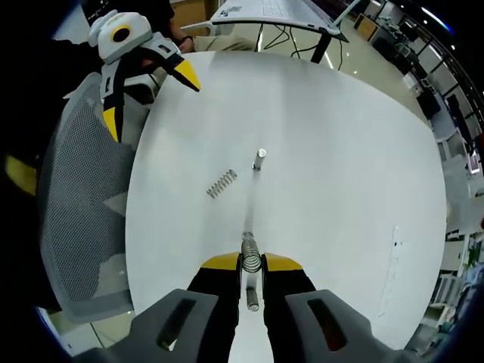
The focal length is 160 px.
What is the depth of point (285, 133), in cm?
27.3
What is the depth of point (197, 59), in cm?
31.1
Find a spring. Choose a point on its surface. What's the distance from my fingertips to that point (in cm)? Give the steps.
Where the fingertips would meet: at (252, 257), depth ~ 12.5 cm
Spring: at (229, 177), depth ~ 25.0 cm
Ahead = object depth - fingertip depth = 25.0 - 12.5 = 12.5 cm
Right of the fingertips ~ -3.3 cm
Down from the fingertips ~ -7.3 cm
Total distance = sqrt(ahead**2 + right**2 + down**2) = sqrt(12.5**2 + (-3.3)**2 + (-7.3)**2) = 14.8 cm
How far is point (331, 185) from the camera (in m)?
0.259
